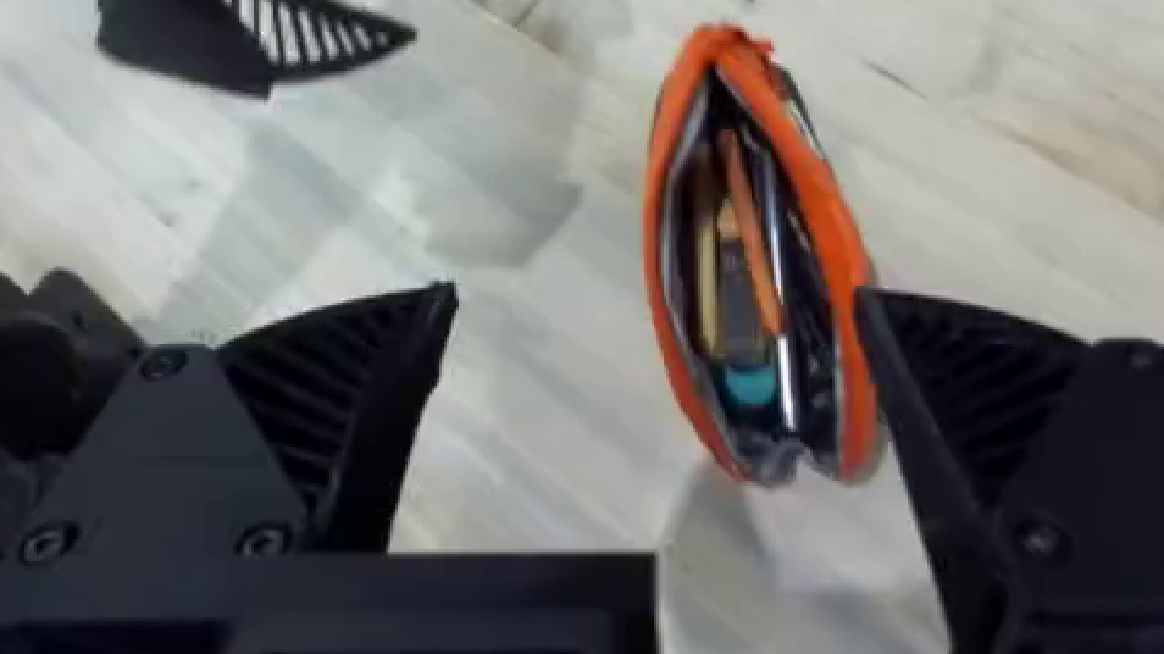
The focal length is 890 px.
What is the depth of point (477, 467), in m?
0.474
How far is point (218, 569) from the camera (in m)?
0.104
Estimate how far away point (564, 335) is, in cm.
48.5
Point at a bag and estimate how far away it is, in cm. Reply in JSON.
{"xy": [757, 259], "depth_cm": 42.7}
